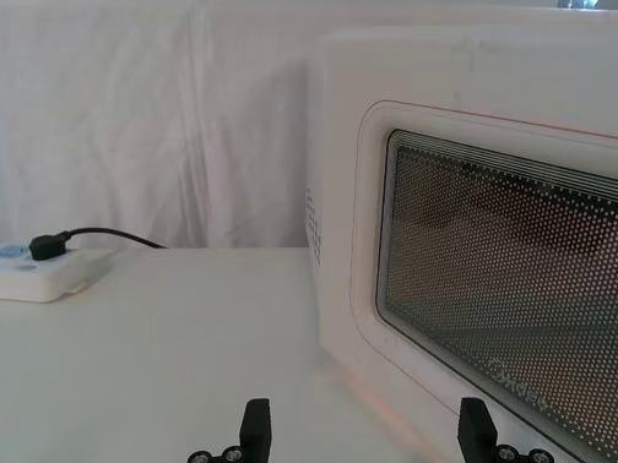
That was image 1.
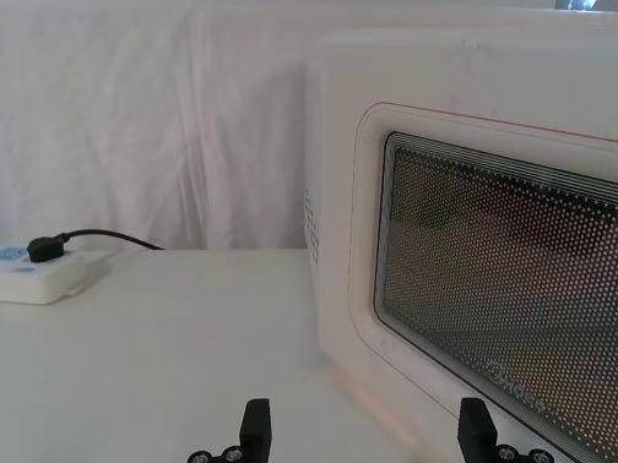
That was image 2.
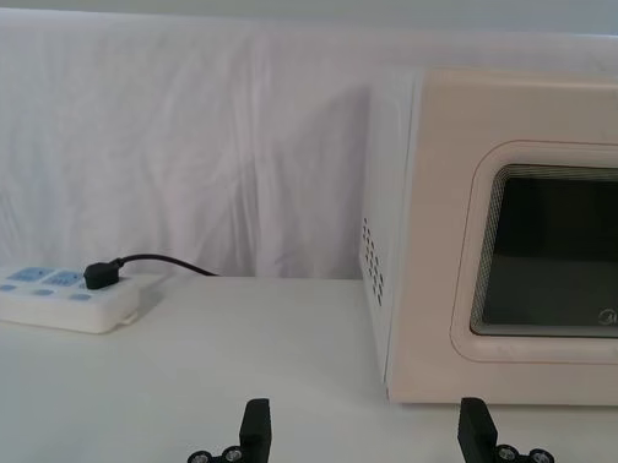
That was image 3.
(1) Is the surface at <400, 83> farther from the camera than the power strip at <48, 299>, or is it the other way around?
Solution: The power strip at <48, 299>
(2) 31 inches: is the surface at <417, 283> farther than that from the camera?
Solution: No
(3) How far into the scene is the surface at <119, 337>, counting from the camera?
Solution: 18.6 inches
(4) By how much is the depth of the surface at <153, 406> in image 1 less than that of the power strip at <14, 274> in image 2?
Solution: 5.5 inches
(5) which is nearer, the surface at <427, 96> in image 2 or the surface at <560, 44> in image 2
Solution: The surface at <560, 44> in image 2
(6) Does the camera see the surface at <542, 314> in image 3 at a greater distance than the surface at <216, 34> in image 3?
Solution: No
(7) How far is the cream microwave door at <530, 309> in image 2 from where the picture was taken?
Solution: 8.7 inches
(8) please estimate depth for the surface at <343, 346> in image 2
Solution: 14.4 inches
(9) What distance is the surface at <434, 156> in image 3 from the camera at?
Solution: 11.8 inches
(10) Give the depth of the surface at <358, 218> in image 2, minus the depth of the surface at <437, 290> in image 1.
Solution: 1.8 inches
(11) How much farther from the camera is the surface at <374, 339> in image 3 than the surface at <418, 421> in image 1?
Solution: 7.0 inches
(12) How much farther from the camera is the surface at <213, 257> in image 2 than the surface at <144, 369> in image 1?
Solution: 8.7 inches
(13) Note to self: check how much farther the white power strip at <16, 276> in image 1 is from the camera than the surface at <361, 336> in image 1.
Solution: 5.6 inches
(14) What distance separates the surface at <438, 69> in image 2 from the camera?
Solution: 9.3 inches
